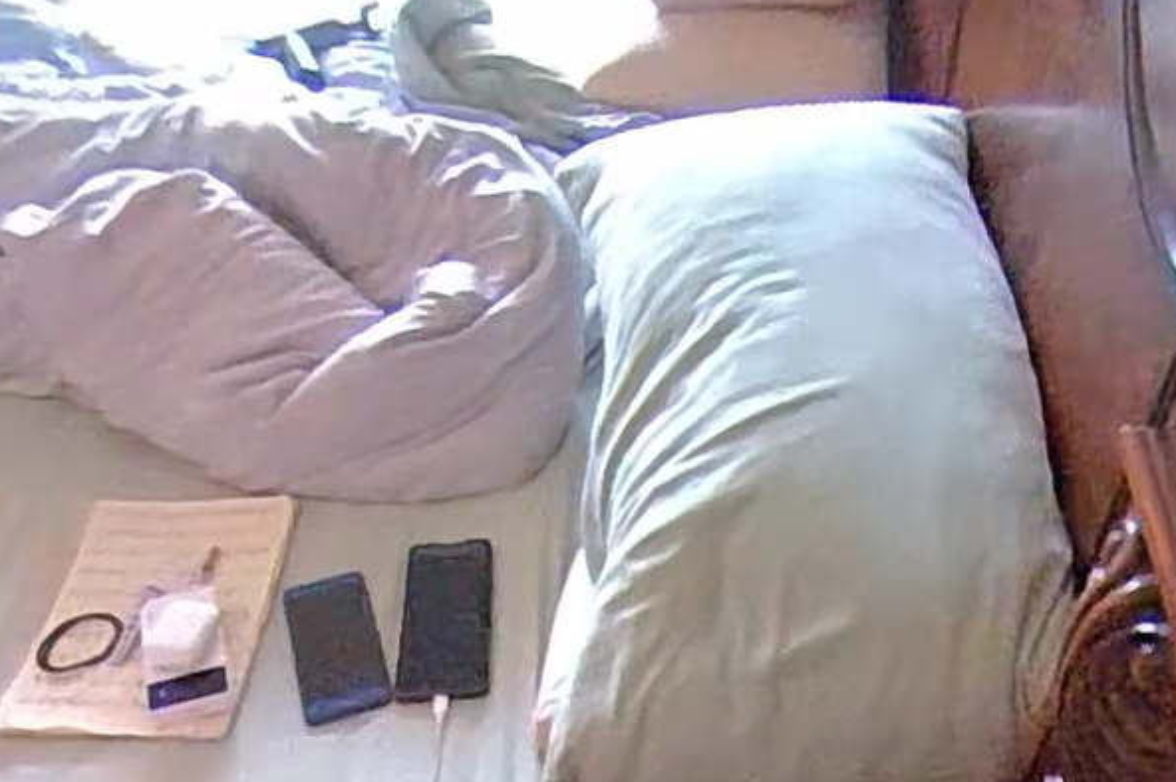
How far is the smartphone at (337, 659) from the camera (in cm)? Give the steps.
Edges: (319, 579), (350, 718)
True span across the line of sight: about 11.9 cm
Span in pixels = sqrt((350 - 319)^2 + (718 - 579)^2) = 142 px
Focal length: about 1130 px
Depth = focal length * true span / span in pixels = 1130 * 11.9 / 142 = 94.7 cm
